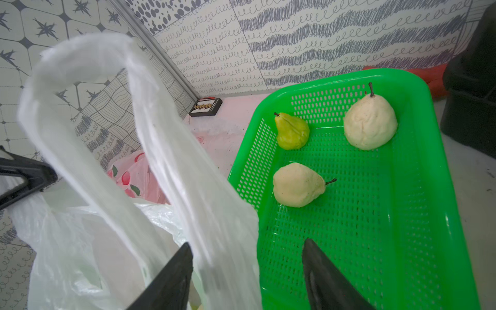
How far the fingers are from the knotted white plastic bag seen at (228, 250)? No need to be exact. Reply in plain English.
The straight-line distance between the gripper tips and the knotted white plastic bag seen at (228, 250) is 11 millimetres.
